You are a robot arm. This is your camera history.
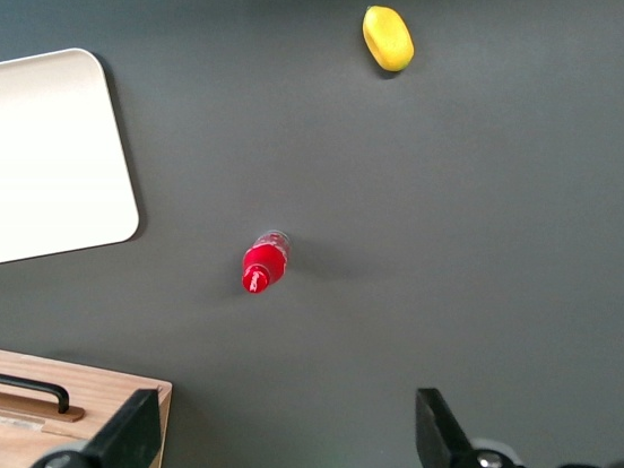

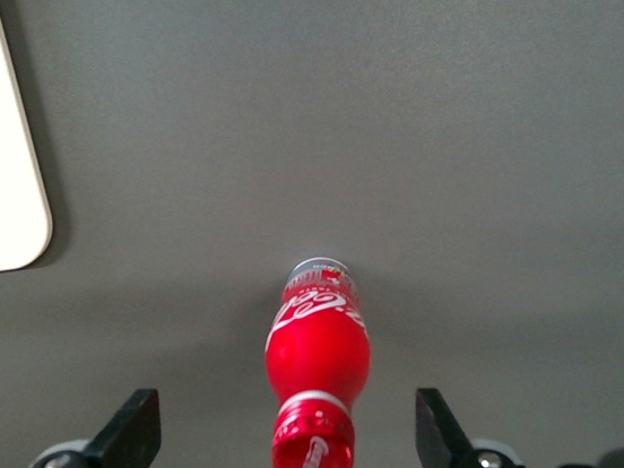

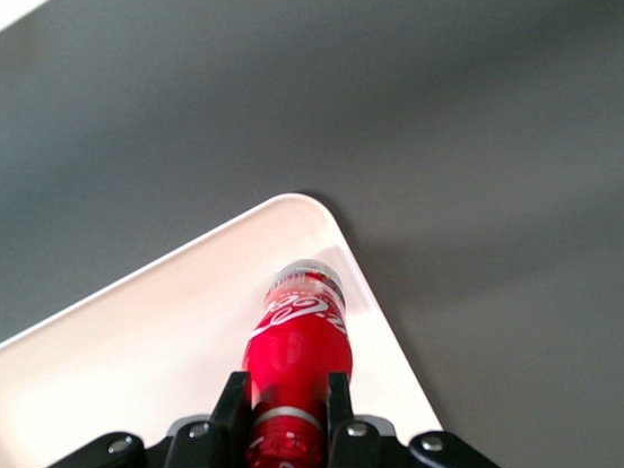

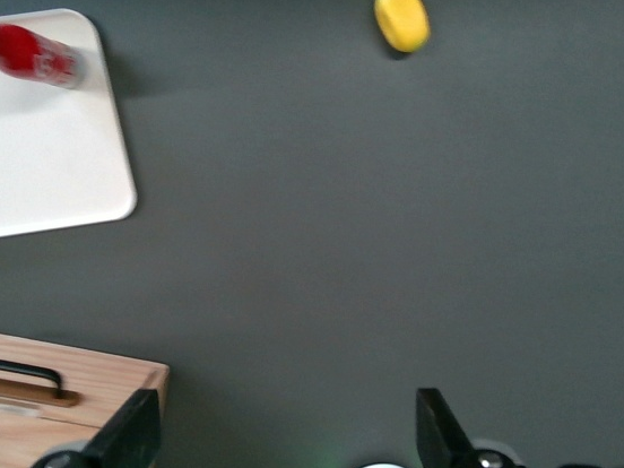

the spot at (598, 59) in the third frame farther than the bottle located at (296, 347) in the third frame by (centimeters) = 12.5
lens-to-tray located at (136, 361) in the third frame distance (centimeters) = 33.2
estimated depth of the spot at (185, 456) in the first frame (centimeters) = 67.5
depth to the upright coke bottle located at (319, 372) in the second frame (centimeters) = 16.3
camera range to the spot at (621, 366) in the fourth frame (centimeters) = 68.0
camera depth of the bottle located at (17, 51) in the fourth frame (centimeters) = 44.9
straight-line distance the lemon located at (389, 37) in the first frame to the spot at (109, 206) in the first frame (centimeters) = 44.3
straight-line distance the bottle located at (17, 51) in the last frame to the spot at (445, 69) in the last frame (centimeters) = 49.6
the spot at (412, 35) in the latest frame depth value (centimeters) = 53.8
